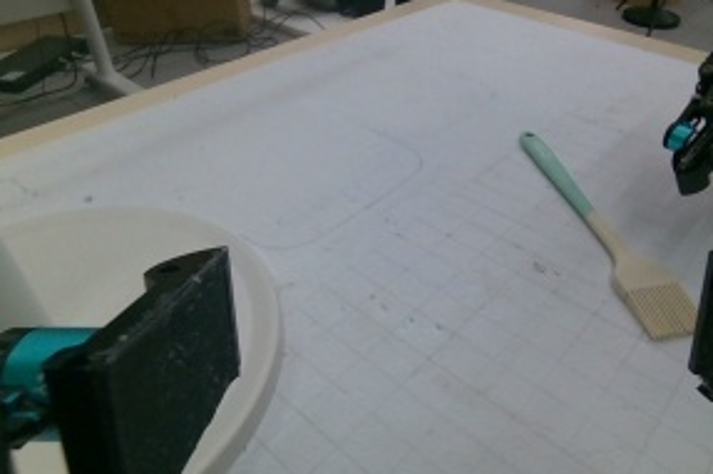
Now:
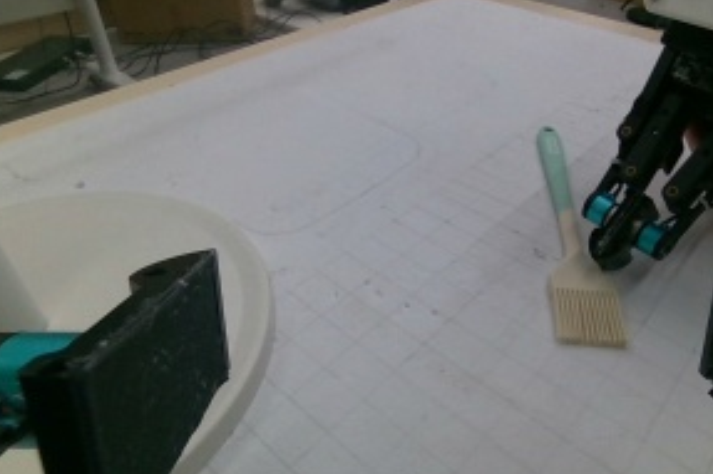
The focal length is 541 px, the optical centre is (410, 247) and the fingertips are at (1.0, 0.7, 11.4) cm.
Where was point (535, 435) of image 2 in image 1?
[537, 448]
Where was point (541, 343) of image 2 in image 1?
[543, 357]
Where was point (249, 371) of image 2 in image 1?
[261, 386]
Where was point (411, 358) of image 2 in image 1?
[416, 373]
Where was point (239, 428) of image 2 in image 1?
[252, 443]
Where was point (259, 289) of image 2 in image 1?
[268, 304]
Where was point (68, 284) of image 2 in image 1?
[81, 298]
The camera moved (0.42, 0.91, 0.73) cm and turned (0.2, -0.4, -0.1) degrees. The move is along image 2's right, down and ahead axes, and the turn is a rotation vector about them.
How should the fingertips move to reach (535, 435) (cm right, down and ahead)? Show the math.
In image 1: (537, 448)
Lens distortion: small
With the camera's turn undone = (537, 448) rotated by (-0.2, 0.4, 0.1) degrees = (541, 451)
Shift in y = 451 − 435 = 16 px
Pixels from centre = 451 − 247 = 204 px
Depth = (focal length × move down − pixels from centre × move ahead) ÷ shift = (541 × 0.91 − 204 × 0.73) ÷ 16 = (492.31 − 148.92) ÷ 16 = 343.39 ÷ 16 = 21.5 cm
Right of the camera = (x − centre x) × depth ÷ focal length = (535 − 410) × 21.5 ÷ 541 = 5.0 cm
Down from the camera = (y − centre y) × depth ÷ focal length = (435 − 247) × 21.5 ÷ 541 = 7.5 cm
From the fingertips = (right, down, depth) − fingertips = (5.0, 7.5, 21.5) − (1.0, 0.7, 11.4) = (4.0, 6.8, 10.1) cm
Between the fingers? no
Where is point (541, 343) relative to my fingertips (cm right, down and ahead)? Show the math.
In image 1: (543, 357)
Lens distortion: small
With the camera's turn undone = (543, 357) rotated by (-0.2, 0.4, 0.1) degrees = (547, 359)
Shift in y = 359 − 343 = 16 px
Pixels from centre = 359 − 247 = 112 px
Depth = (focal length × move down − pixels from centre × move ahead) ÷ shift = (541 × 0.91 − 112 × 0.73) ÷ 16 = (492.31 − 81.76) ÷ 16 = 410.55 ÷ 16 = 25.7 cm
Right of the camera = (x − centre x) × depth ÷ focal length = (541 − 410) × 25.7 ÷ 541 = 6.2 cm
Down from the camera = (y − centre y) × depth ÷ focal length = (343 − 247) × 25.7 ÷ 541 = 4.6 cm
From the fingertips = (right, down, depth) − fingertips = (6.2, 4.6, 25.7) − (1.0, 0.7, 11.4) = (5.2, 3.9, 14.3) cm
Between the fingers? no
